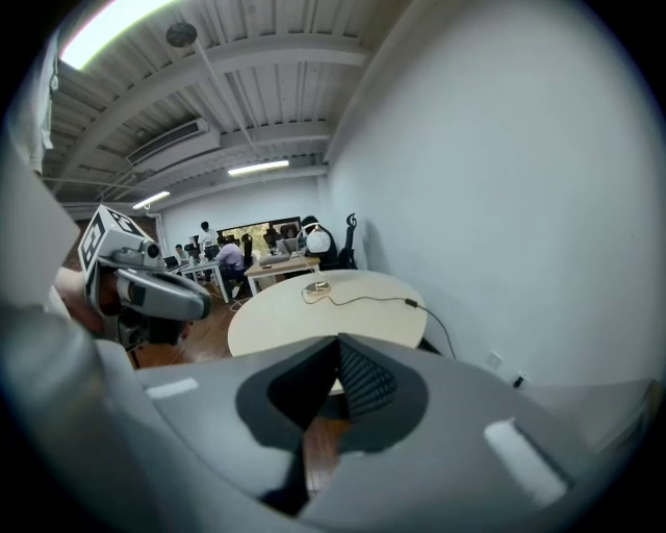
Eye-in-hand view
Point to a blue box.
I don't see a blue box.
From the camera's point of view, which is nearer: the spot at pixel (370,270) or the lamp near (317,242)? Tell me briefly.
The lamp near (317,242), by the look of it.
